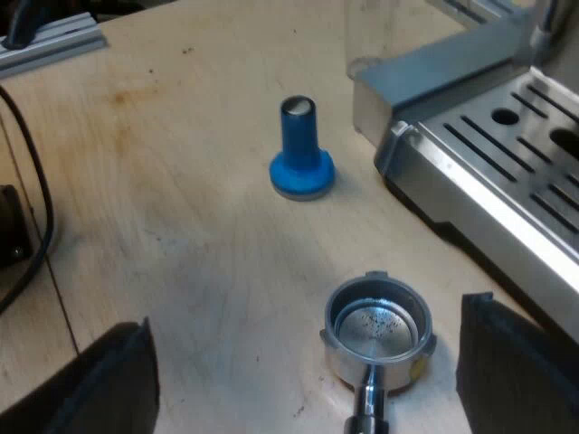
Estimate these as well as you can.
**Estimate the true distance between the spot at pixel (45,218) and the spot at pixel (262,399). Don't use digits.**
Twenty-two centimetres

**Give the depth of the spot at pixel (1,103) relative to the camera. Don't use digits.**
Fifty-two centimetres

**Any idea how far the spot at pixel (206,49) is from the spot at pixel (1,103)? Don't use digits.**
Twenty centimetres

**how far away is the spot at pixel (384,185) from the camera in this shot
Don't use digits.**
Forty-three centimetres

**I want to know how far the spot at pixel (262,399) is from the camera. Don't use digits.**
Thirty-two centimetres

**Estimate the distance between the camera and the spot at pixel (206,49). Don't use digits.**
Fifty-six centimetres

